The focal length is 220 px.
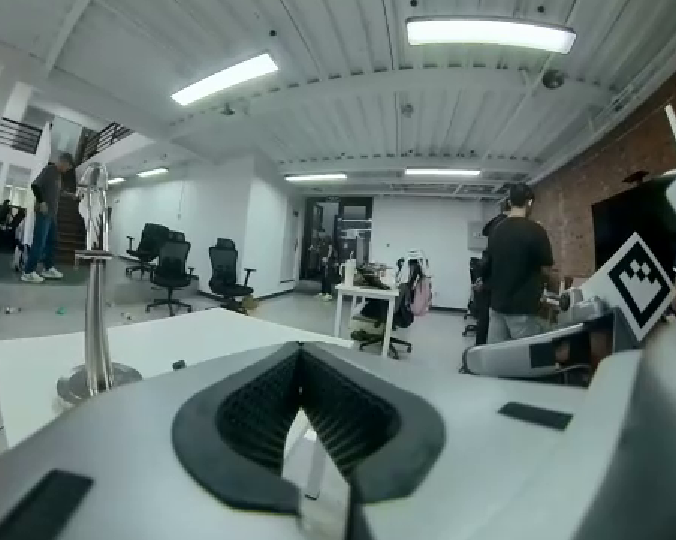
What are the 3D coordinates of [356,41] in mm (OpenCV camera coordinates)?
(254, -1908, 1360)

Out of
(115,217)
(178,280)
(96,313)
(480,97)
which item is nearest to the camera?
(96,313)

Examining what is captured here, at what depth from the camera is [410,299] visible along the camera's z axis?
2.417m

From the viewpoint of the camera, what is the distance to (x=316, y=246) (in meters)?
5.379

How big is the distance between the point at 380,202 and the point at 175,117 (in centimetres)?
446.5

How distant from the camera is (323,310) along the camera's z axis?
420.8cm

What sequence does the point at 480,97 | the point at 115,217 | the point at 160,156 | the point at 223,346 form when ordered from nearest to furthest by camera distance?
the point at 223,346
the point at 480,97
the point at 160,156
the point at 115,217

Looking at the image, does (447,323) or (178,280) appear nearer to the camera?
(178,280)

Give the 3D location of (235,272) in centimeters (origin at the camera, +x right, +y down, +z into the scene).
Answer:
(-156.2, 7.3, 323.6)

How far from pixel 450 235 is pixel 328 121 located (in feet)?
12.192

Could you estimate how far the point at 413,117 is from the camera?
2480 millimetres

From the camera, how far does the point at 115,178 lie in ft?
12.506

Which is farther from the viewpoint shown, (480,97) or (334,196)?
(334,196)

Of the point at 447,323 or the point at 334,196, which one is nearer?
the point at 447,323

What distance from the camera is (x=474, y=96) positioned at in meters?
1.923

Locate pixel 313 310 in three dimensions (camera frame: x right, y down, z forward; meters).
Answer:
(-0.437, 0.742, 4.106)

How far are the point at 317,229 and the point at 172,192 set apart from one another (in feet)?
11.473

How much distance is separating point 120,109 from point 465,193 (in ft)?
21.076

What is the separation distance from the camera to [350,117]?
2.564 metres

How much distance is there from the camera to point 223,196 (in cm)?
364.7

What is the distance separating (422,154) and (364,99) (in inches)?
68.32

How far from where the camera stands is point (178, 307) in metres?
2.793

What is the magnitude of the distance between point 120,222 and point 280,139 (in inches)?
201.62
